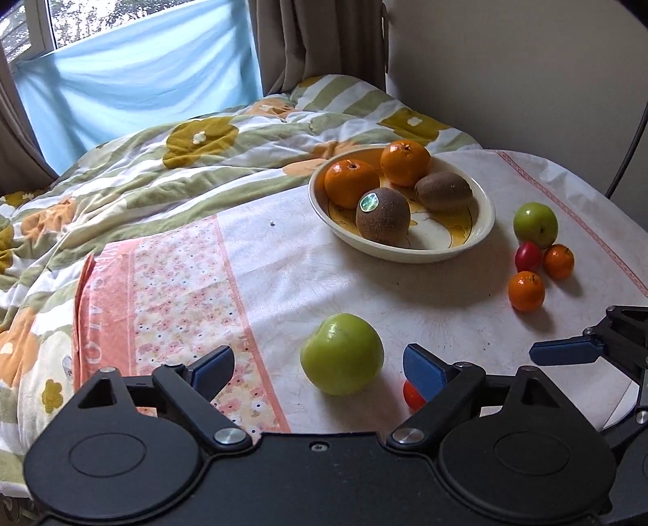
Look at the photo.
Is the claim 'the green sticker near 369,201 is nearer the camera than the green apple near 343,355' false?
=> Yes
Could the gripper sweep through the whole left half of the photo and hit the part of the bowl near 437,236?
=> No
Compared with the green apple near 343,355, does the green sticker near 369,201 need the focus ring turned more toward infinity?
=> Yes
